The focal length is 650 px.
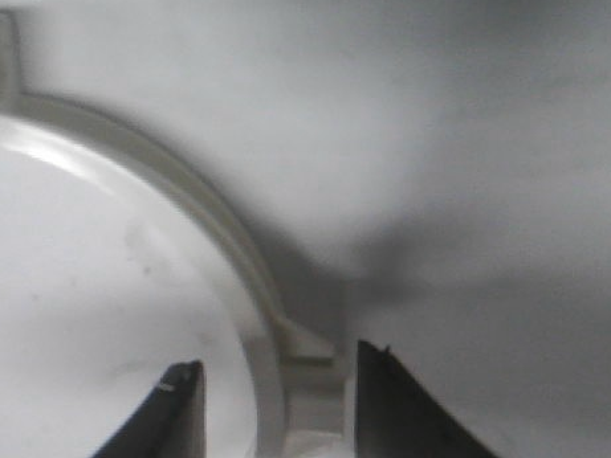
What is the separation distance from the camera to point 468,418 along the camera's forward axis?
15.1 centimetres

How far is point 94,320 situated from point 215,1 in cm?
7.6

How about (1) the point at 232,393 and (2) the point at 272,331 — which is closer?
(2) the point at 272,331

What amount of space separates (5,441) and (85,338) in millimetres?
37

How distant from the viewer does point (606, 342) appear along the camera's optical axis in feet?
0.469

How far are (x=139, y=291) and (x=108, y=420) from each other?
0.036m

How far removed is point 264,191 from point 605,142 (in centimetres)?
6.7

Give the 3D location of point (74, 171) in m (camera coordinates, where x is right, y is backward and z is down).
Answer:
(-0.042, -0.116, -0.010)

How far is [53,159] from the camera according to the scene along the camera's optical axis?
11.5 centimetres

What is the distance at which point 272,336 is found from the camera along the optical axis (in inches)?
5.09

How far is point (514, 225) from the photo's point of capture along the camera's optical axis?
0.446ft

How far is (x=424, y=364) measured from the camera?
14.7cm

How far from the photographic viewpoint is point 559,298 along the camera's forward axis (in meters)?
0.141

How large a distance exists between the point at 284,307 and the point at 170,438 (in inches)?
2.38

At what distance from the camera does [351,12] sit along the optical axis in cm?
12.4

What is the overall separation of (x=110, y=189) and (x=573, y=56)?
89 mm

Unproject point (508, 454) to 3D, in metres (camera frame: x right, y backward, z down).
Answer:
(0.046, -0.153, 0.052)

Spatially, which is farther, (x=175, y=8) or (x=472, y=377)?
(x=472, y=377)

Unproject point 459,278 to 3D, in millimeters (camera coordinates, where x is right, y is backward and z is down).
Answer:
(32, -140, 11)

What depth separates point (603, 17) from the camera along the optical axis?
12.2 centimetres

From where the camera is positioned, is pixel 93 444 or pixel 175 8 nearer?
pixel 175 8
